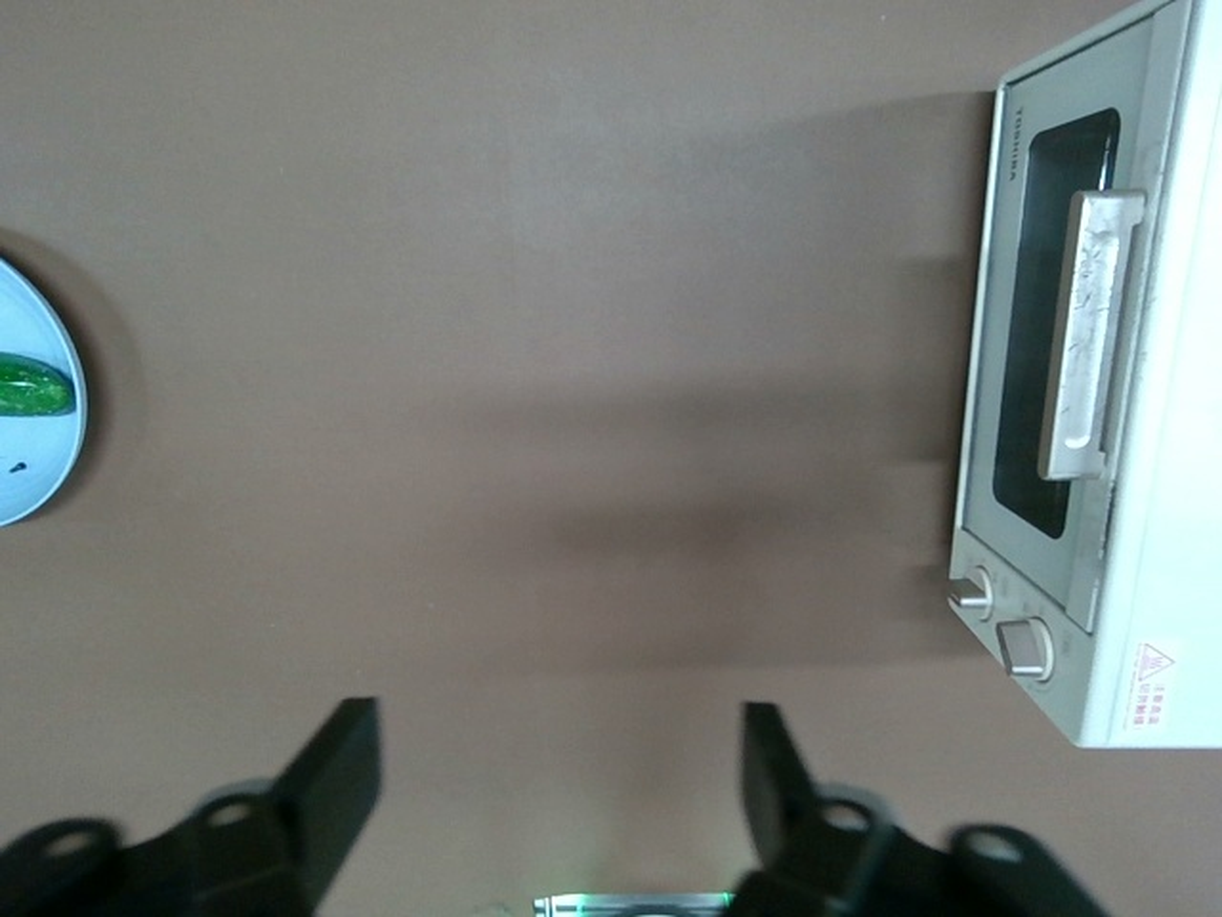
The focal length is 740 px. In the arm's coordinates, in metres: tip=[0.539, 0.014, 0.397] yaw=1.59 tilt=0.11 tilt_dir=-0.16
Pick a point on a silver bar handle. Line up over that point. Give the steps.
Silver bar handle: pixel (1104, 218)
Going straight down, the gripper lands at: (619, 401)
Error right in the image ≈ 0.228 m
Error up in the image ≈ 0.111 m
Image right, in the arm's axes = (cos(yaw), sin(yaw)) = (cos(1.59), sin(1.59)) = (-0.019, 1.000)
Image up, in the arm's axes = (-sin(yaw), cos(yaw)) = (-1.000, -0.019)
Move = error right × image right + error up × image up = 0.228 × (-0.019, 1.000) + 0.111 × (-1.000, -0.019) = (-0.115, 0.226) m
Goal = tip + move = (0.539, 0.014) + (-0.115, 0.226) = (0.424, 0.240) m
Length of the move = √((-0.115)² + 0.226²) = 0.254 m
Lined up before the move (within 0.02 m)? 0.254 ≥ 0.02, so no
